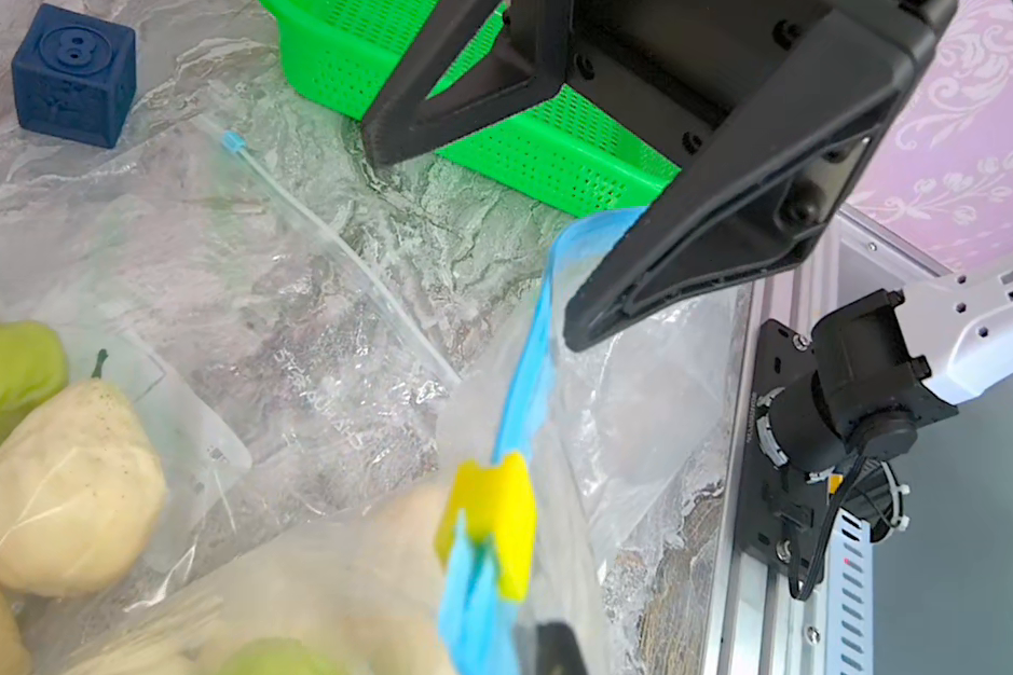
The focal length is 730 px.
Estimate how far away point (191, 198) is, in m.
0.479
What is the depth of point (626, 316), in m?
0.155
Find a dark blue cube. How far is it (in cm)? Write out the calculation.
Pixel: (72, 66)
Opposite edges: (58, 135), (90, 16)
Size in the image = sqrt((90 - 58)**2 + (135 - 16)**2) = 123 px
Real size ~ 7.3 cm
Depth = focal length * real size / size in the image = 730 * 7.3 / 123 = 43.3 cm
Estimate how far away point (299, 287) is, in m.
0.478
